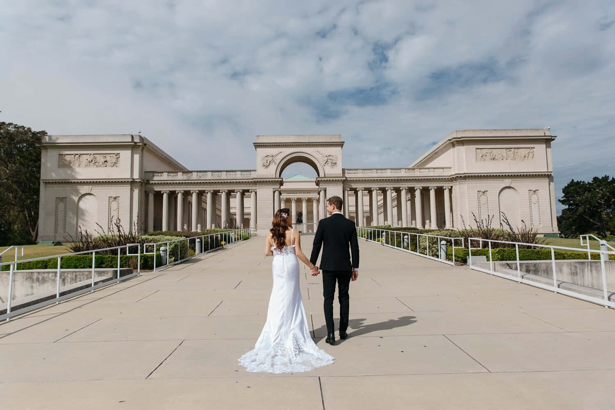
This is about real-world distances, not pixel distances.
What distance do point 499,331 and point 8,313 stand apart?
8427 mm

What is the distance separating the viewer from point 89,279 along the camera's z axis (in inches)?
400

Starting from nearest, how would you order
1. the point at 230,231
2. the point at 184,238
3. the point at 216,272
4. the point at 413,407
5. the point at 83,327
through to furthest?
the point at 413,407 < the point at 83,327 < the point at 216,272 < the point at 184,238 < the point at 230,231

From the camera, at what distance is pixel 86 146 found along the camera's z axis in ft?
147

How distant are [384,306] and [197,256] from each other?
1359 cm

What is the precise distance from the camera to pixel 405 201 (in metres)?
49.8

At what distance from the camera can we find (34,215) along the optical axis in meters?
48.6

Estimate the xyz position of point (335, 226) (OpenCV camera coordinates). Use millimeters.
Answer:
(407, 307, 5137)

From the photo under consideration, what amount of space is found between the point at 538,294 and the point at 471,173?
4133cm

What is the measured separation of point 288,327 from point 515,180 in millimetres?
49132

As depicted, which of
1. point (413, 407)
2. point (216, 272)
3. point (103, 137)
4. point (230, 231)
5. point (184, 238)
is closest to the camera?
point (413, 407)

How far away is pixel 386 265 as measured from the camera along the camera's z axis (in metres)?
14.0

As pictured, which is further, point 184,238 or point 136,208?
point 136,208

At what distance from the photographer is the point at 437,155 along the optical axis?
5341 cm

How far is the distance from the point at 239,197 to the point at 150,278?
1504 inches

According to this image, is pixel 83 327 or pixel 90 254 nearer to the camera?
pixel 83 327

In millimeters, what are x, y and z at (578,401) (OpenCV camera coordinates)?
(2340, 1699, 3109)

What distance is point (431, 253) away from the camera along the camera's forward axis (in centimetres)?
1636

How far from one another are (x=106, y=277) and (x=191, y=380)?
334 inches

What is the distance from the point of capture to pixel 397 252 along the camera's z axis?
1928cm

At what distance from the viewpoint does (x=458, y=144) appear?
152 feet

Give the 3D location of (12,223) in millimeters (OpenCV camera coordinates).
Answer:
(-37712, 2382, 45938)

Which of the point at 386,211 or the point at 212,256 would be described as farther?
the point at 386,211
